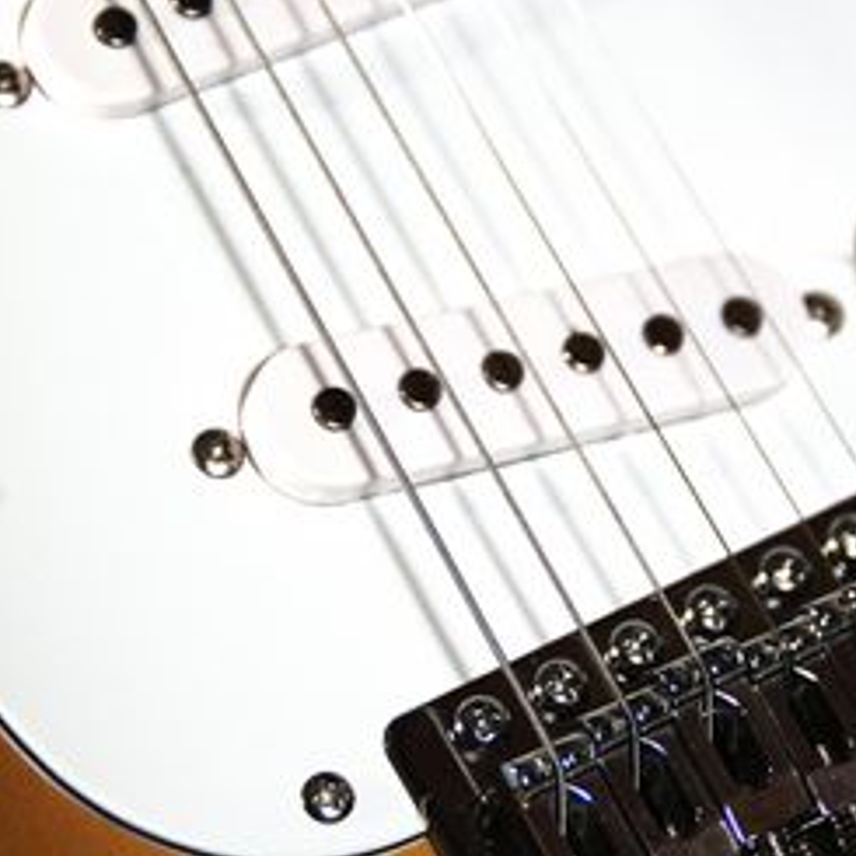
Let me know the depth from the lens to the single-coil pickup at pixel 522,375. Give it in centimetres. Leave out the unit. 37.5
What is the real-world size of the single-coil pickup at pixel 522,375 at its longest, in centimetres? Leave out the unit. 6.7
